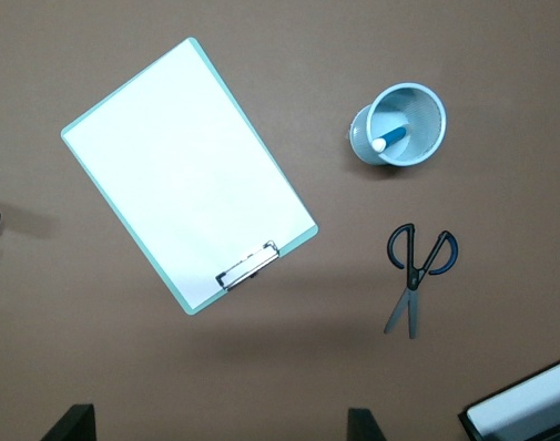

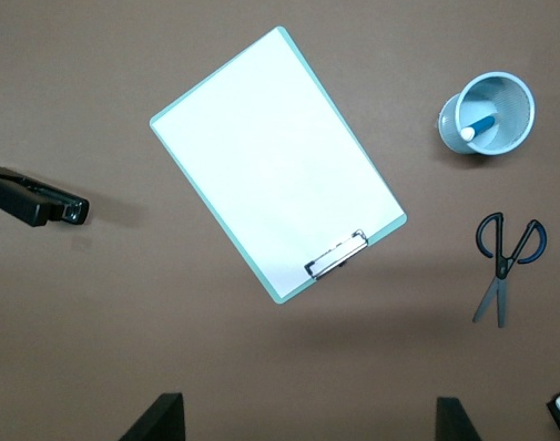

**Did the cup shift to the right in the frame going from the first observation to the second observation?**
yes

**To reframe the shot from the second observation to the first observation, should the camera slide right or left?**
right

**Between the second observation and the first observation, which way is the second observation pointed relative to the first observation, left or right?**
left

